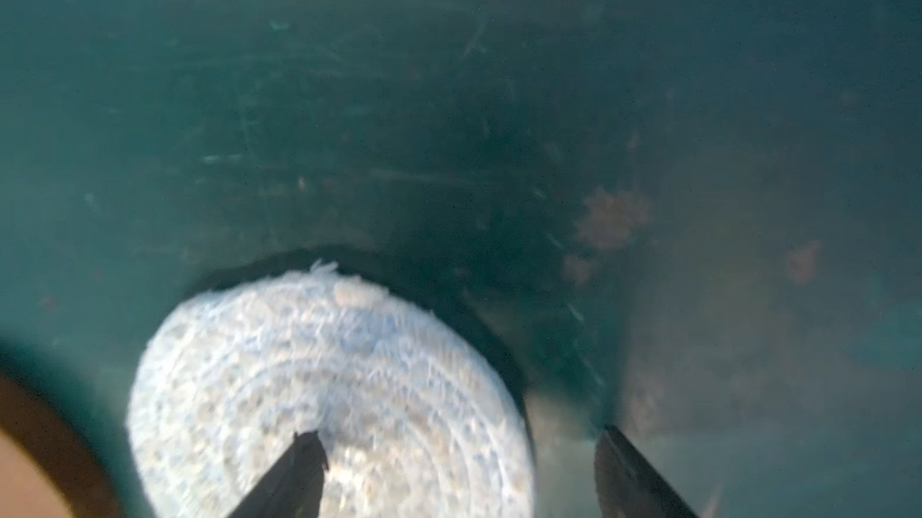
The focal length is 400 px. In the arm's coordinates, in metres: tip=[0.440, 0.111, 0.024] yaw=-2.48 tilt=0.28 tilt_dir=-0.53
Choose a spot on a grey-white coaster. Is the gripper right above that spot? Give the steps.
Grey-white coaster: pixel (372, 390)
Where the gripper would land: (447, 445)
Gap right in the picture ≈ -0.018 m
Gap up in the picture ≈ 0.013 m
Picture right, in the arm's axes = (cos(yaw), sin(yaw)) = (cos(-2.48), sin(-2.48)) = (-0.789, -0.614)
Picture up, in the arm's axes = (-sin(yaw), cos(yaw)) = (0.614, -0.789)
Move = gap right * picture right + gap up * picture up = -0.018 * (-0.789, -0.614) + 0.013 * (0.614, -0.789) = (0.022, 0.001) m
Goal = tip + move = (0.440, 0.111) + (0.022, 0.001) = (0.462, 0.112) m
Distance to move = sqrt(0.022^2 + 0.001^2) = 0.022 m
Lined up (within 0.02 m)? 0.022 >= 0.02, so no
